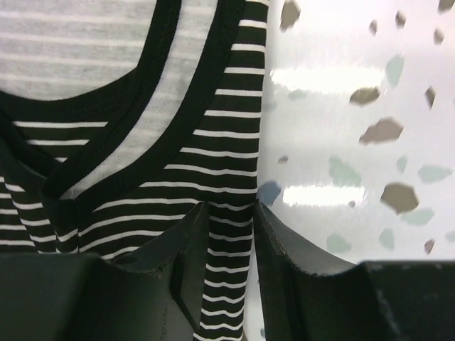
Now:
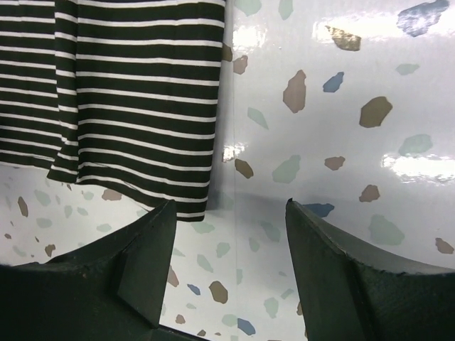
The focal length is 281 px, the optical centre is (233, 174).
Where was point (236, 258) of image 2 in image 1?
out of view
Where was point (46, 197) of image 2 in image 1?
out of view
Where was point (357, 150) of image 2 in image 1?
out of view
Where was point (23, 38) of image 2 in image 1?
out of view
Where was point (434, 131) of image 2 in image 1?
out of view
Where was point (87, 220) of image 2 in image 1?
out of view
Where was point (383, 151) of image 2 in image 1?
out of view
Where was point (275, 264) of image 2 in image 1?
out of view
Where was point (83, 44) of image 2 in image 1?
out of view
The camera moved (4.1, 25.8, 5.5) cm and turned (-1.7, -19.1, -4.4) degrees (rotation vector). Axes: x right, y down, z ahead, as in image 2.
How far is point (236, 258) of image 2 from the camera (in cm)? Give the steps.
In image 1: out of view, so can't triangulate
Estimated depth: about 18.9 cm
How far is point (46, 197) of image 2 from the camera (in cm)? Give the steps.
In image 1: out of view, so can't triangulate
Estimated depth: about 24.3 cm
